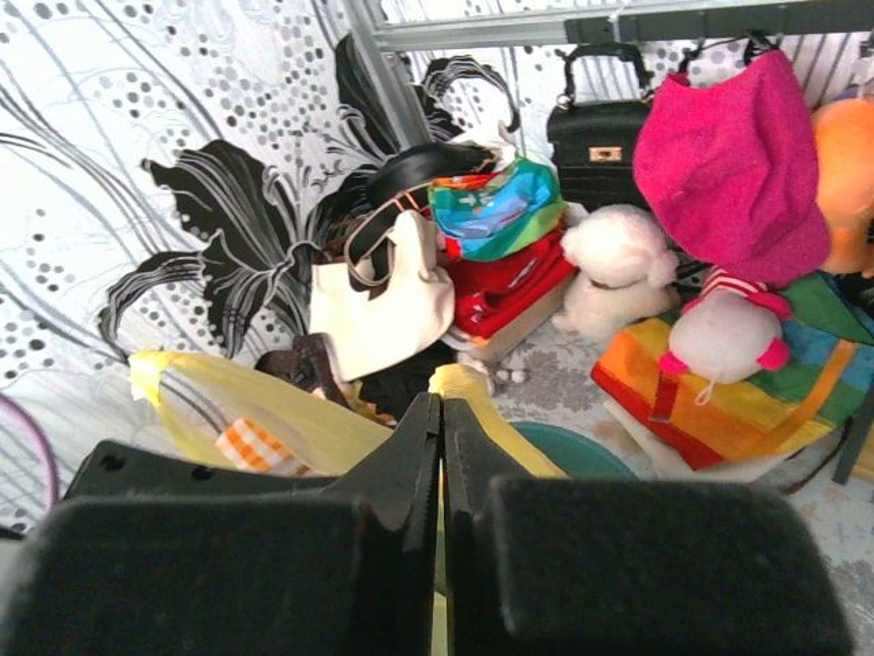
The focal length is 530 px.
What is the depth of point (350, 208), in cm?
95.6
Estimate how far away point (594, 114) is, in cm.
64.2
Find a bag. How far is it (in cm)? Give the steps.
Position in the image: (593, 135)
Opposite edges: (596, 208), (600, 46)
Size in pixels = sqrt((600 - 596)**2 + (208 - 46)**2) = 162 px
Real size ~ 21.0 cm
Depth = focal length * real size / size in pixels = 530 * 21.0 / 162 = 68.7 cm
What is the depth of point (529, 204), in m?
0.820
